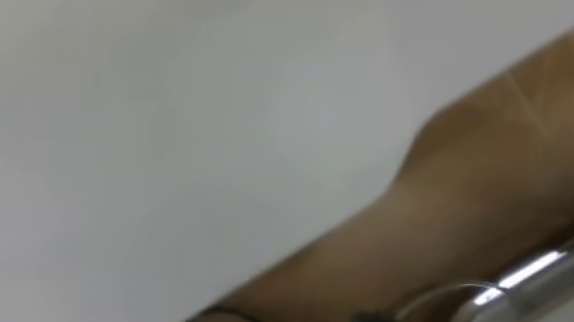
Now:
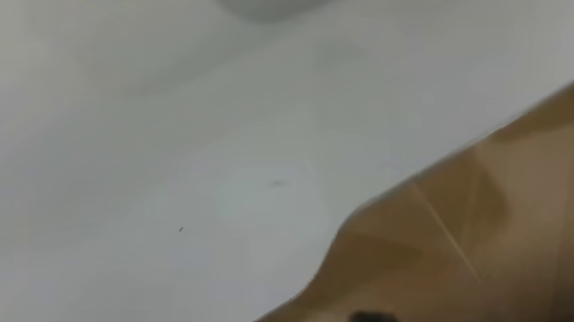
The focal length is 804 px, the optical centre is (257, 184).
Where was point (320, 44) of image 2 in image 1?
out of view
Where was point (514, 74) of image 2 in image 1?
out of view
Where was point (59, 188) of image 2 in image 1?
[135, 103]
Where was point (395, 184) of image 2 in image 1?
[473, 85]
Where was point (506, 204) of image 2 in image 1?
out of view
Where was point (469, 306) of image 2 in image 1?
[543, 172]
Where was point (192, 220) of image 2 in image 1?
[267, 130]
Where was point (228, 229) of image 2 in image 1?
[302, 138]
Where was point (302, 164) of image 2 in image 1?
[375, 68]
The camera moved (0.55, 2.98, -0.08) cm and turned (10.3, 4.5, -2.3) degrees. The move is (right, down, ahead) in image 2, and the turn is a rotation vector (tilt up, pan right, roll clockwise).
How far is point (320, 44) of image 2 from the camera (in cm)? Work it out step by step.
Match in image 1: out of view, so can't triangulate
Depth by eye: about 47.7 cm
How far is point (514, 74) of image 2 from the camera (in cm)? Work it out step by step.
Match in image 1: out of view, so can't triangulate
Depth by eye: about 47.2 cm
